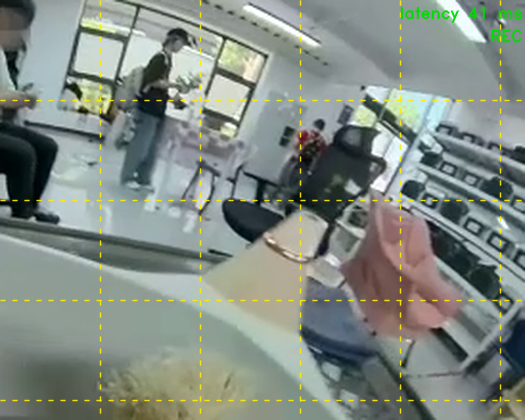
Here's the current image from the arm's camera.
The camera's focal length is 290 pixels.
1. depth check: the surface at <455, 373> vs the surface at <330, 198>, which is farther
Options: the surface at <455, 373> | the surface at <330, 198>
the surface at <455, 373>
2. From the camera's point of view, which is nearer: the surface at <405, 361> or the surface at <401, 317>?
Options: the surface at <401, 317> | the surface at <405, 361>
the surface at <401, 317>
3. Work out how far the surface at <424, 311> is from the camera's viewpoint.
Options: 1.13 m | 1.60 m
1.60 m
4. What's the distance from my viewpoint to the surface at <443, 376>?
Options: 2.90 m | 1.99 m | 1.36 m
1.99 m
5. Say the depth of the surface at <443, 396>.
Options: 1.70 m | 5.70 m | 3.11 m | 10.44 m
1.70 m
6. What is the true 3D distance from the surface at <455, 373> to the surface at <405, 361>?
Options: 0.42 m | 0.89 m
0.89 m
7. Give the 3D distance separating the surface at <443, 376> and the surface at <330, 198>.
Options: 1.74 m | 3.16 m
1.74 m
